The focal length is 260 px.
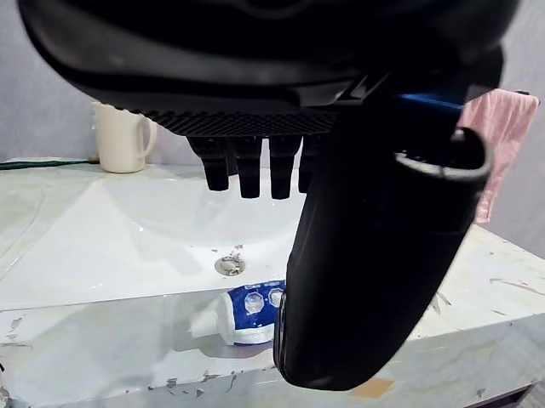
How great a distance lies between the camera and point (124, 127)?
428 mm

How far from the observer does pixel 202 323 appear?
0.204m

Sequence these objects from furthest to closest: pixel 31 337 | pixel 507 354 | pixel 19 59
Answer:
pixel 19 59 > pixel 507 354 > pixel 31 337

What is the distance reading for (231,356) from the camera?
0.183 meters

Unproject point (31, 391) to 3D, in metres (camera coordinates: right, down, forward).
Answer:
(-0.145, 0.103, 0.146)

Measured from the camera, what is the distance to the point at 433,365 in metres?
0.236

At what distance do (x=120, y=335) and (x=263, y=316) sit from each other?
103 mm

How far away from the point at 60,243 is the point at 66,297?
94 mm

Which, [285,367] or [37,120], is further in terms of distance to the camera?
[37,120]

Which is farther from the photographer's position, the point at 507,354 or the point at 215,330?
the point at 507,354

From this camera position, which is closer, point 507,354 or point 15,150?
point 507,354

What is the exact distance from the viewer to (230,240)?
1.715 feet

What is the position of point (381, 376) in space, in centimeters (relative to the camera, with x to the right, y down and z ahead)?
(8.0, 13.6, 21.5)

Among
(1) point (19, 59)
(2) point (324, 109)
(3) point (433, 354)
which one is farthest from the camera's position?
(1) point (19, 59)

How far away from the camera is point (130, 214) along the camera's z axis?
0.446 metres

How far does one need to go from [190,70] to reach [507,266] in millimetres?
438

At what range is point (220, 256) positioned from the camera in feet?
1.619

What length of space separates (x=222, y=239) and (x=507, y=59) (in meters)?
0.850

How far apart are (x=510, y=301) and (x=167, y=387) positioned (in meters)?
0.336

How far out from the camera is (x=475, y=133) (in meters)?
0.047

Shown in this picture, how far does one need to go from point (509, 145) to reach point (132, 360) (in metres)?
0.986

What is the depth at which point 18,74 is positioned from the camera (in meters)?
0.412

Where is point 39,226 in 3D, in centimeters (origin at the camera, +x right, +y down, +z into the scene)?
(-27.7, 1.6, 29.4)
